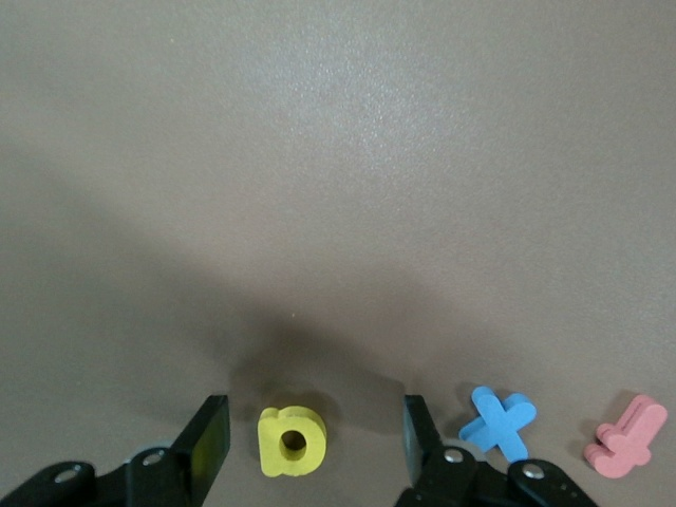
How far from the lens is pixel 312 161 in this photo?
14.7 centimetres

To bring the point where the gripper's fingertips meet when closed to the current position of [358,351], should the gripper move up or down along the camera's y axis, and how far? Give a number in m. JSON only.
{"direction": "up", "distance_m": 0.027}

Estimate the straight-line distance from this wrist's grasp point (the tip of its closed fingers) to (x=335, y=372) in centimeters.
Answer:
2.2

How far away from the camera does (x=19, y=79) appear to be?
14.5cm

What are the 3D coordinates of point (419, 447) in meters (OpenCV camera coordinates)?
(0.023, 0.056, 0.120)

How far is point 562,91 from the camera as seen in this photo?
143 millimetres

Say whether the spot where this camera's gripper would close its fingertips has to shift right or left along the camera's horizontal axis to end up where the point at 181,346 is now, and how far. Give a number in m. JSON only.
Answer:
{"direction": "left", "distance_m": 0.051}

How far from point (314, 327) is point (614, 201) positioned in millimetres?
119

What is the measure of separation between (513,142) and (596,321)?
0.243ft

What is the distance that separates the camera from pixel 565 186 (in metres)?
0.147

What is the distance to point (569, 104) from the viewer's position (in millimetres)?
144

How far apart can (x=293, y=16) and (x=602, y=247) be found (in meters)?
0.139

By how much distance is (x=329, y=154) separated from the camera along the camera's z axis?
0.482 feet

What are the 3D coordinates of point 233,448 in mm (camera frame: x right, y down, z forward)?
(-42, 75, 160)

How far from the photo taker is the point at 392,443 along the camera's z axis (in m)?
0.159

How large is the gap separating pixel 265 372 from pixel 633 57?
174 mm

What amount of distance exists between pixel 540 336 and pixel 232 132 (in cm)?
13.6

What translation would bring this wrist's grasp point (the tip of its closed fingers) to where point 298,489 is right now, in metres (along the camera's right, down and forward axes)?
(-0.007, 0.030, -0.003)

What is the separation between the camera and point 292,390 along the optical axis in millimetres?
157

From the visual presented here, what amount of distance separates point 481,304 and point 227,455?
0.114 m

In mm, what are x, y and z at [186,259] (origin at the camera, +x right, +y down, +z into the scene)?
(-58, 0, 152)

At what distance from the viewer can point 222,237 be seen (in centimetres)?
15.1
